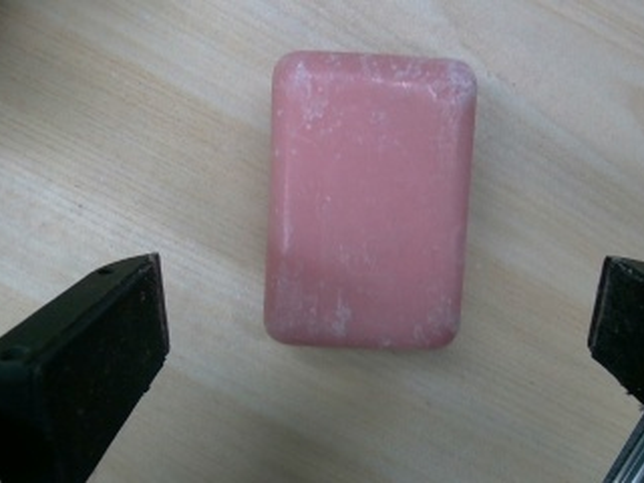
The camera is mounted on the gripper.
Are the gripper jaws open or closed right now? Open, not gripping anything
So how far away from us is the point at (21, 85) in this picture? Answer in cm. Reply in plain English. The depth is 13.9 centimeters.
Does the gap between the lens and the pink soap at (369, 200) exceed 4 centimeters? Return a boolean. true
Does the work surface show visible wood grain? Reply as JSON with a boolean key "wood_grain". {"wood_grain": true}
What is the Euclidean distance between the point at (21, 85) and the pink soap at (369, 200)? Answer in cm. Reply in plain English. Somewhere around 11.6 centimeters.
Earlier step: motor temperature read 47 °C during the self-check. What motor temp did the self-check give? The self-check read a motor temperature of 47 °C.
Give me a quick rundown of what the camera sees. A pink rounded rectangular block that looks like a bar of soap lies flat on a pale wood-grain surface, with whitish scuffs mostly near its ends. Dark gripper fingers are visible at the left and right edges, with clear space between them and the block.
